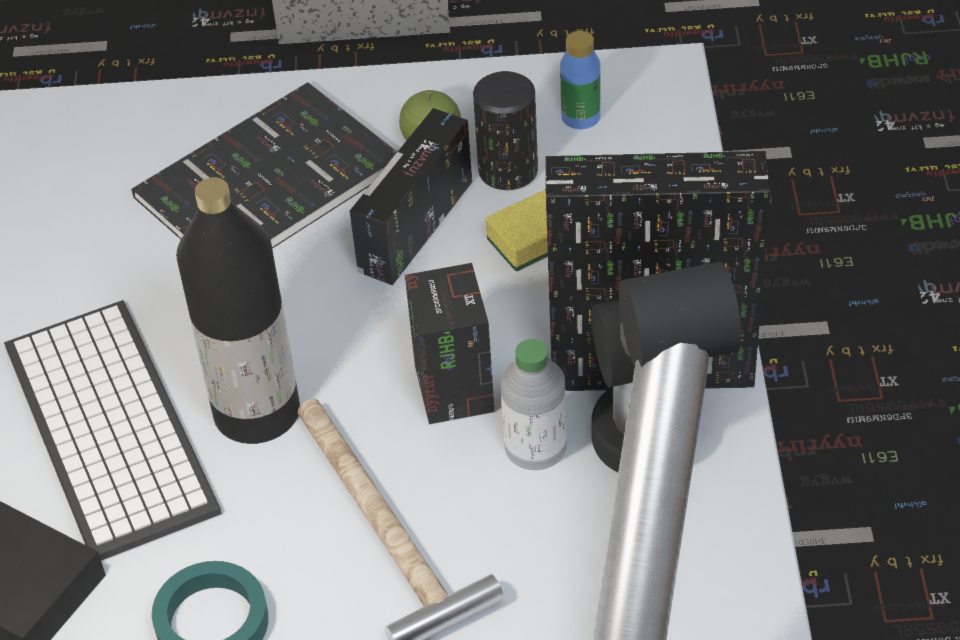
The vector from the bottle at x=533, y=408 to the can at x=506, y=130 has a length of 0.38 meters.
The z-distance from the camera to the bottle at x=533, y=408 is 1.93 meters.
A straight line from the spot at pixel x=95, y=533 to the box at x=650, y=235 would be 0.59 meters long.
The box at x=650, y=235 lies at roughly 1.90 meters from the camera.
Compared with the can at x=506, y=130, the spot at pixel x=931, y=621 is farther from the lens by 0.51 meters.
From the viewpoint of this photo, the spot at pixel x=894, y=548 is 2.78 meters away.
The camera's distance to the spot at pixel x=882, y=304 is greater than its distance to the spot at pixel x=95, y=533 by 1.11 meters.
